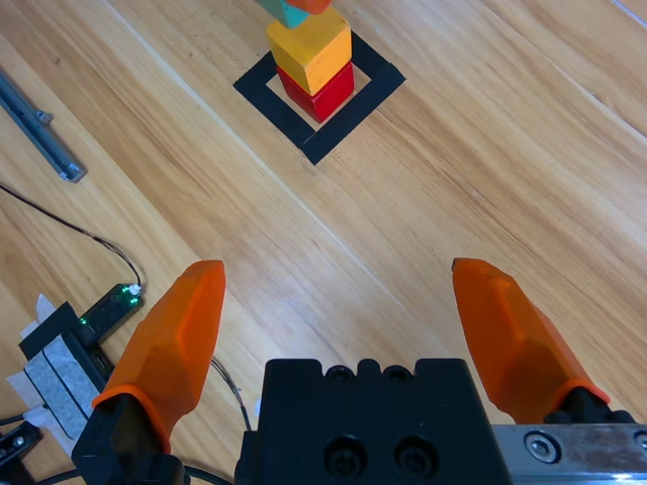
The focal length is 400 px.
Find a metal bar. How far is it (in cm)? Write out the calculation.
Position in the image: (32, 120)
Endpoints: (27, 135), (51, 116)
Apparent span = sqrt((51 - 27)^2 + (135 - 116)^2) = 31 px
Real span: about 2.7 cm
Distance from the camera = focal length * real span / apparent span = 400 * 2.7 / 31 = 34.8 cm
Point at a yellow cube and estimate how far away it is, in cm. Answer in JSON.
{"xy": [310, 51], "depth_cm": 24.6}
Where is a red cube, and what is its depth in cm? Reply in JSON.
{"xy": [319, 105], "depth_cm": 30.1}
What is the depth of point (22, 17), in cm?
36.5
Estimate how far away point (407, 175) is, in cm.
31.1
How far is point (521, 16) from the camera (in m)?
0.314
